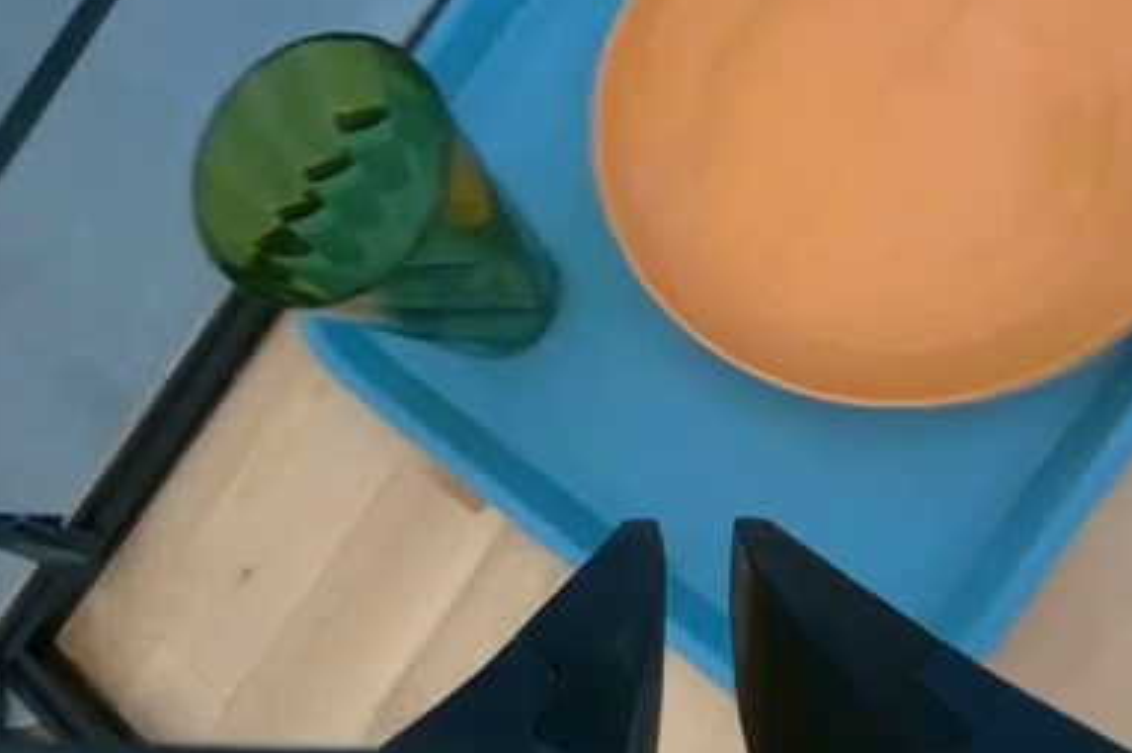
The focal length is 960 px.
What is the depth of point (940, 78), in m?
0.399
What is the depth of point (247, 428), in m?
0.471
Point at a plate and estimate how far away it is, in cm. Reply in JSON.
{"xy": [926, 93], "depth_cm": 40.0}
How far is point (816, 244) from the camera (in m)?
0.403
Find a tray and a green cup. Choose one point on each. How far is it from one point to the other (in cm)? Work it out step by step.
Tray: pixel (603, 431), depth ≈ 42.3 cm
Green cup: pixel (360, 226), depth ≈ 35.9 cm
Offset in the image plane ≈ 12.0 cm
Depth offset = 42.3 − 35.9 = 6.4 cm
Distance = √(offset in the image plane² + depth offset²) = √(12.0² + 6.4²) = 13.6 cm
